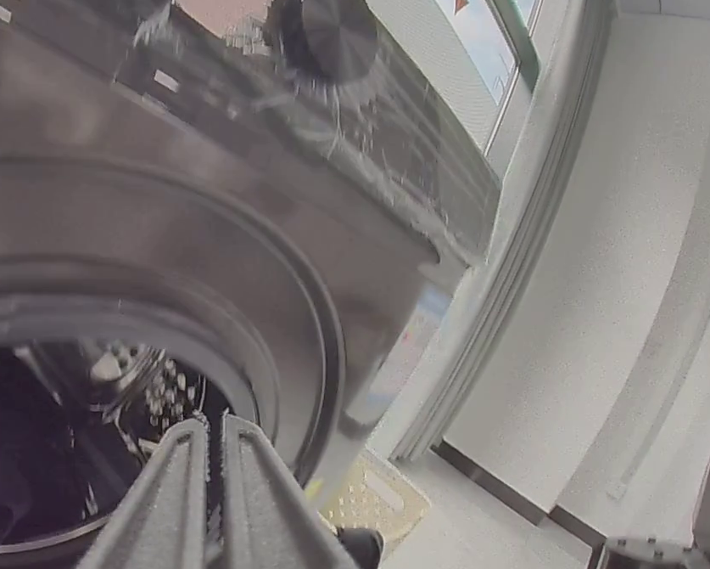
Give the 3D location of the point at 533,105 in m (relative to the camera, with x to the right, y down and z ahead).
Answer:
(0.893, -0.796, 2.032)

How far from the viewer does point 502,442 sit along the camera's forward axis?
2367mm

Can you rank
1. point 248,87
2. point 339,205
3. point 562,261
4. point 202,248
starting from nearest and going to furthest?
point 248,87 < point 202,248 < point 339,205 < point 562,261

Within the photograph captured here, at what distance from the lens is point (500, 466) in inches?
92.36

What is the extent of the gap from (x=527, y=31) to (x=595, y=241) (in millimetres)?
1101

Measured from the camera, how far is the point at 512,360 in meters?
2.42

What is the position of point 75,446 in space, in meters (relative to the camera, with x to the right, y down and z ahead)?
(-0.335, 0.225, 0.484)

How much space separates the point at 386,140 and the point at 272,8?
11.5cm

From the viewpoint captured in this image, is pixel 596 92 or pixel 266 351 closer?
pixel 266 351

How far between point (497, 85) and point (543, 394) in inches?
60.01

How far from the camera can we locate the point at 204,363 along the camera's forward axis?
0.808 ft

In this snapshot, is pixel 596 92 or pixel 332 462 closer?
pixel 332 462

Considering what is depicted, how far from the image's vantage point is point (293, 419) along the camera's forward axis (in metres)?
0.35

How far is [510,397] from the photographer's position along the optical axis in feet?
7.85

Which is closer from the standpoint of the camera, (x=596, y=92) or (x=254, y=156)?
(x=254, y=156)

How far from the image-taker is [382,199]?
288mm

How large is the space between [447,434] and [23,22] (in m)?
2.64

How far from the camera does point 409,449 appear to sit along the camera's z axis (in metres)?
2.20

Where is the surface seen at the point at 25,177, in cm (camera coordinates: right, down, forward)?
(-12.6, -3.8, 13.5)

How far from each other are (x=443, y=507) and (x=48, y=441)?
1.83 m

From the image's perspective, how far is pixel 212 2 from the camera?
14.9 cm

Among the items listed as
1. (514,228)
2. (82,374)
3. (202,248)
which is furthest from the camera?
(514,228)

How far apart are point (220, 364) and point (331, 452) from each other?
191mm
